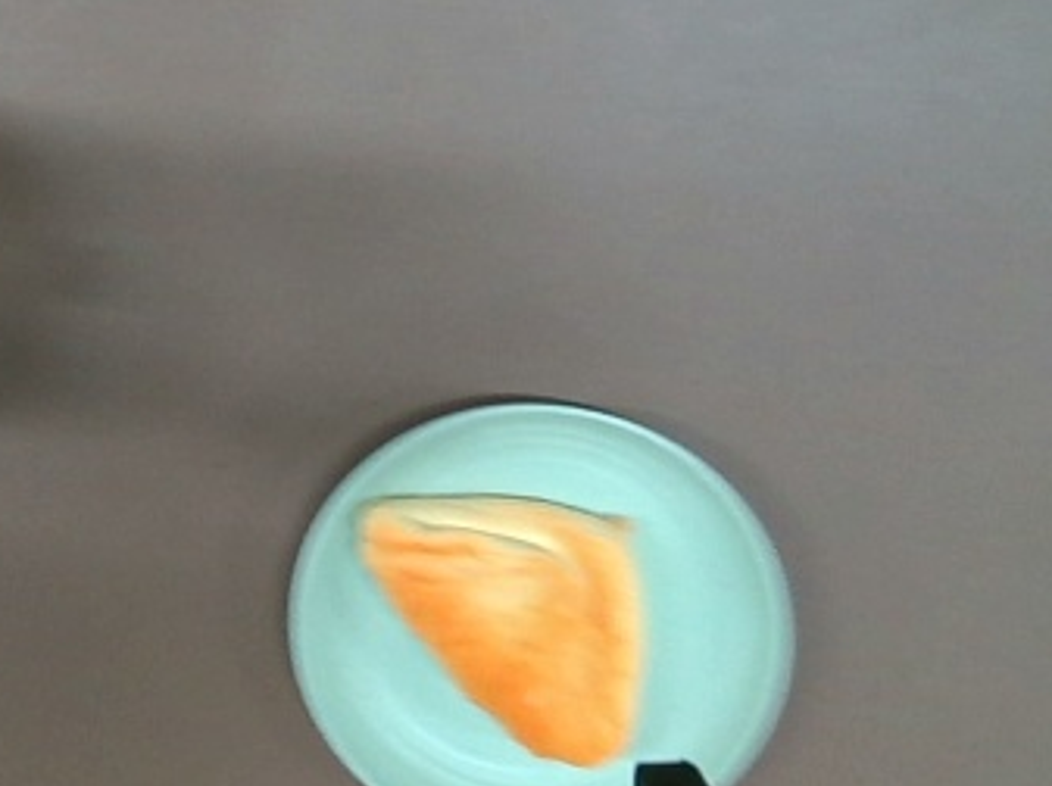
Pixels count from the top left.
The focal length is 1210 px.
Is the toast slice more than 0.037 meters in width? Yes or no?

yes

